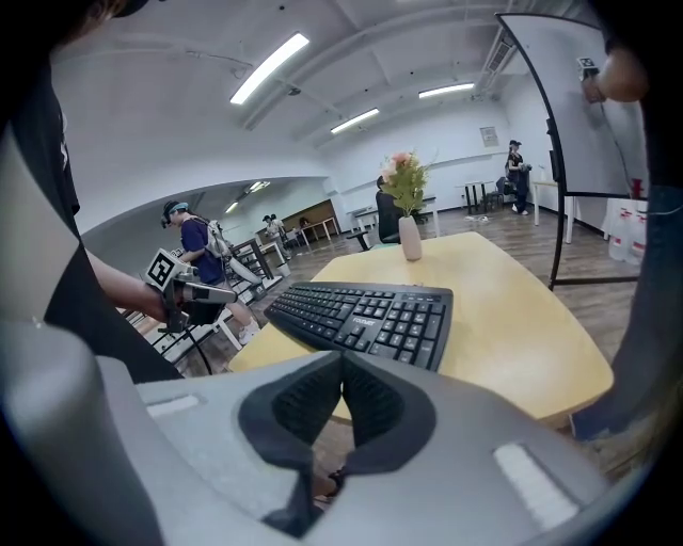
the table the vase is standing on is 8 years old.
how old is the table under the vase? 8 years old
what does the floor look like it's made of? wood or wood-look planks
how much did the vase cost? can't tell from the photo
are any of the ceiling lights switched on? yes, the long ceiling lights are glowing.
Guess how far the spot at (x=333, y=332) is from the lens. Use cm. 25.6
